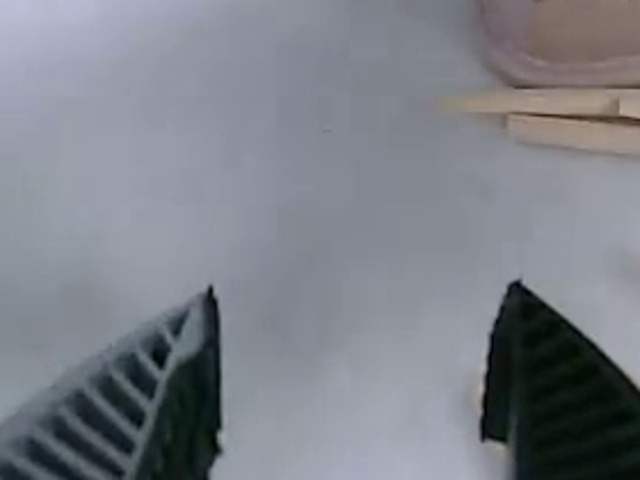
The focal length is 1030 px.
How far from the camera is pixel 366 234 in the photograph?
0.20 metres

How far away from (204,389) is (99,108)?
112 millimetres

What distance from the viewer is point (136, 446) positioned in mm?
102

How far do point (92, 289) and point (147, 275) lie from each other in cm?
1.2

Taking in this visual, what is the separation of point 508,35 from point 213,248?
2.78 inches

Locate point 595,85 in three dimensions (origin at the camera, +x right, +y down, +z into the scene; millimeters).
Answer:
(53, -30, 198)

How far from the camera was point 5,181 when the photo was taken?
0.714 feet

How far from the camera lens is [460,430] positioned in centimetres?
18.3

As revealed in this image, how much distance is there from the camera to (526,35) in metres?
0.19

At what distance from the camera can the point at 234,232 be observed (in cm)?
20.4

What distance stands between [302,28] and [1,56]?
70 mm

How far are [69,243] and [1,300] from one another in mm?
18

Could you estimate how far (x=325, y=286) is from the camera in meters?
0.20

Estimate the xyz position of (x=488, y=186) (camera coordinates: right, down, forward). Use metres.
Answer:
(0.032, -0.010, 0.197)

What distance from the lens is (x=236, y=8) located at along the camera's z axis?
0.22 meters

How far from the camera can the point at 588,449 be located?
4.03 inches

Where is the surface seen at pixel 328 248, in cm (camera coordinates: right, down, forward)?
(0.2, 0.1, 19.9)
